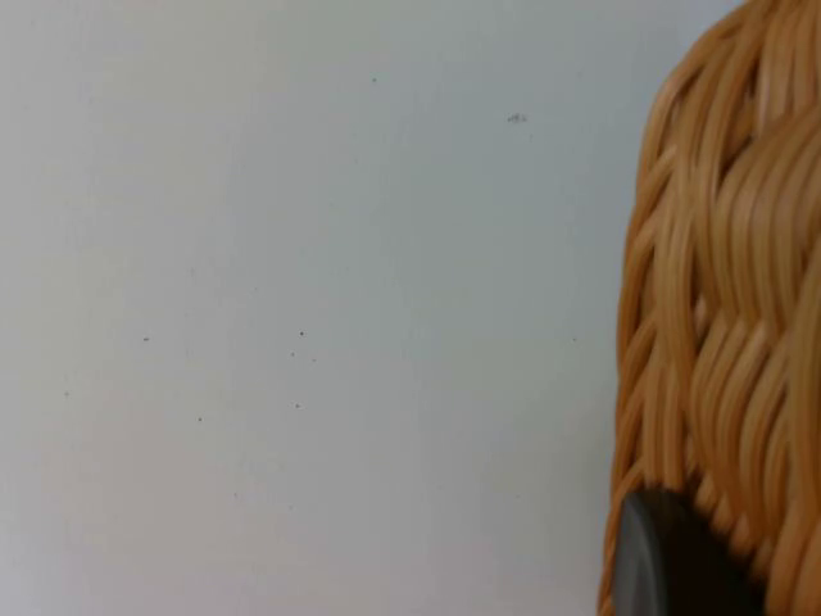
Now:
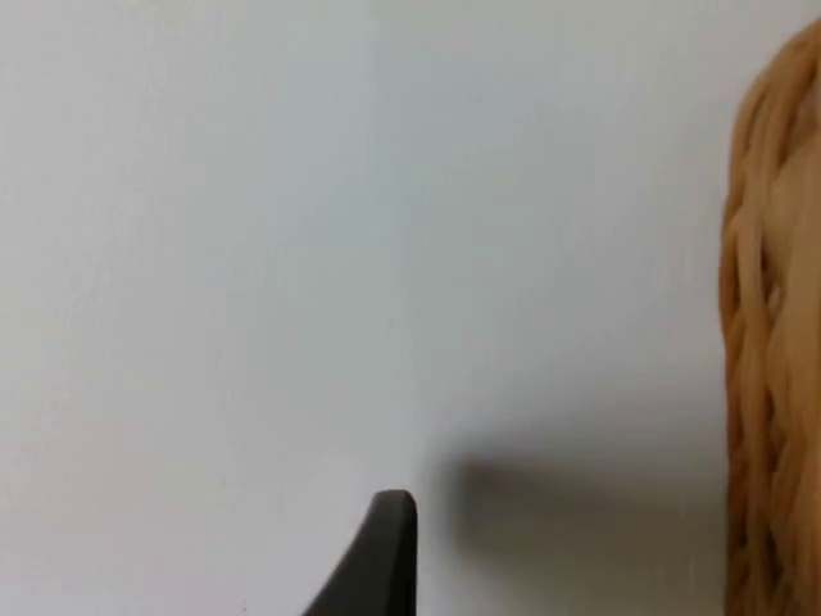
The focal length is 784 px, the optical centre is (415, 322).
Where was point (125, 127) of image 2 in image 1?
out of view
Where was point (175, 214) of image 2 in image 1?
out of view
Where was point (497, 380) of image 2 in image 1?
out of view
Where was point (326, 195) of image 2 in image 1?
out of view
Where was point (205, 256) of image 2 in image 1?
out of view
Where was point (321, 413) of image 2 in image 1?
out of view
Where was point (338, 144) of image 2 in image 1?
out of view
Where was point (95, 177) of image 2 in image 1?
out of view
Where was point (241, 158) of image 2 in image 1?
out of view
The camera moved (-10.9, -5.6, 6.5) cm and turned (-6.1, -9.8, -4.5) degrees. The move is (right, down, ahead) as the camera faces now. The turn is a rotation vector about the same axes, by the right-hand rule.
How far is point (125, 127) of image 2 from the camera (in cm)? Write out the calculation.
Same point in image 1: out of view, so can't triangulate
Estimated depth ≈ 11.9 cm
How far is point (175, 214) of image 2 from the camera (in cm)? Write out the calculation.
Same point in image 1: out of view, so can't triangulate
Estimated depth ≈ 12.4 cm
